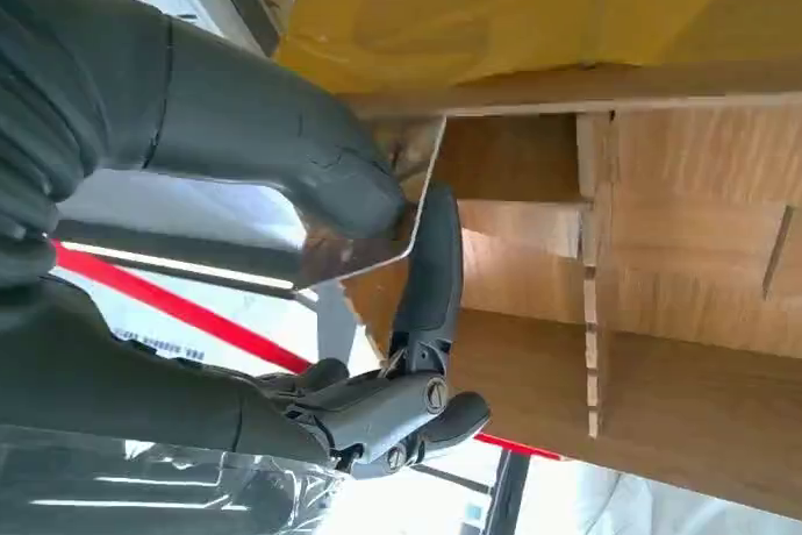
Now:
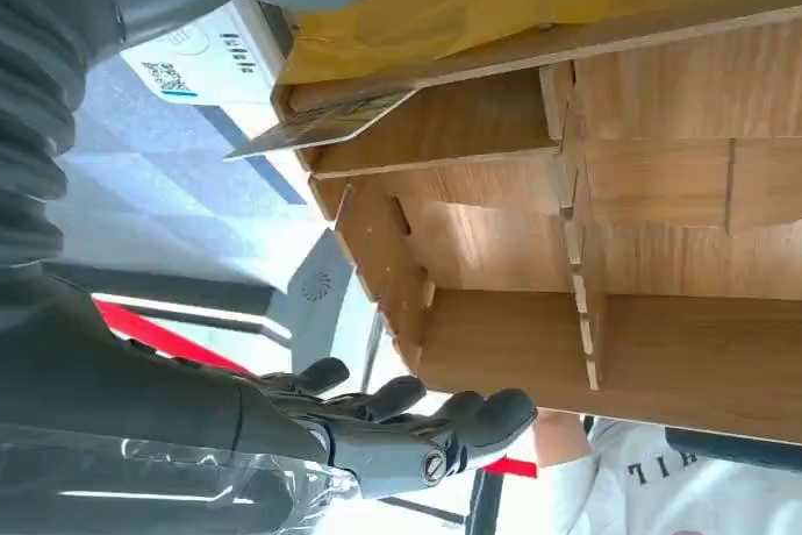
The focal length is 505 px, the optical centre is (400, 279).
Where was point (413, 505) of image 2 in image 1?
[440, 473]
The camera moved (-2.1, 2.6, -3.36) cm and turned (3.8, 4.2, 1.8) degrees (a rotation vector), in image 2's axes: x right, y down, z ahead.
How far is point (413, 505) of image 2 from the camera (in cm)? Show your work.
Same point in image 1: (440, 473)
Lens distortion: small
Without the rotation = (440, 473) rotated by (-3.8, -4.2, -1.8) degrees = (410, 511)
Shift in y = 511 − 505 = 6 px, too small to triangulate
Depth by eye ≈ 363.5 cm
